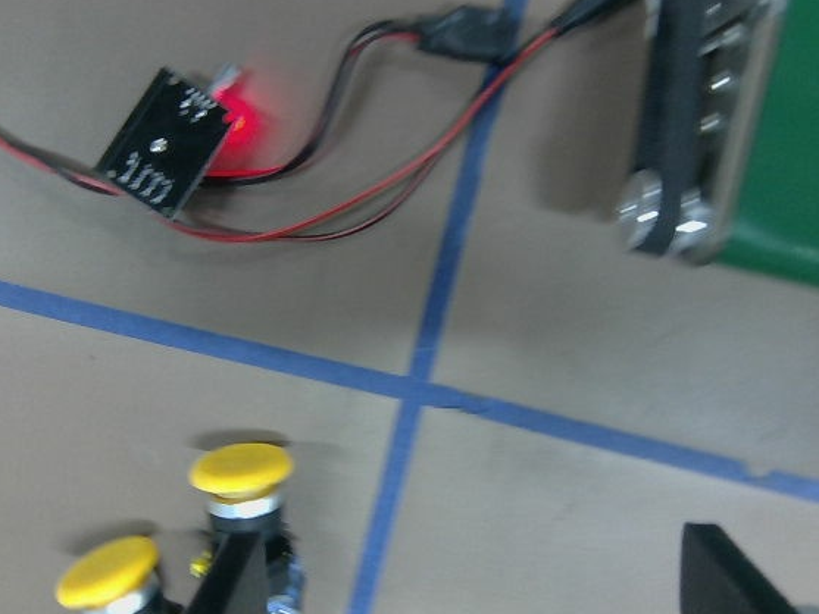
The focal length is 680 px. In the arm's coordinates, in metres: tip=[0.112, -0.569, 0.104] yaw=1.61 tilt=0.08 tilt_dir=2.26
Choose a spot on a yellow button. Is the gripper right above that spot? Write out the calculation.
Yellow button: at (118, 567)
Where the gripper would land: (425, 413)
Gap right in the picture ≈ -0.122 m
Gap up in the picture ≈ -0.051 m
Picture right, in the arm's axes = (cos(yaw), sin(yaw)) = (cos(1.61), sin(1.61)) = (-0.039, 0.999)
Picture up, in the arm's axes = (-sin(yaw), cos(yaw)) = (-0.999, -0.039)
Move = gap right * picture right + gap up * picture up = -0.122 * (-0.039, 0.999) + (-0.051) * (-0.999, -0.039) = (0.056, -0.120) m
Target = tip + move = (0.112, -0.569) + (0.056, -0.120) = (0.168, -0.689) m
Length of the move = sqrt(0.056^2 + (-0.120)^2) = 0.132 m
Lined up (within 0.02 m)? 0.132 >= 0.02, so no
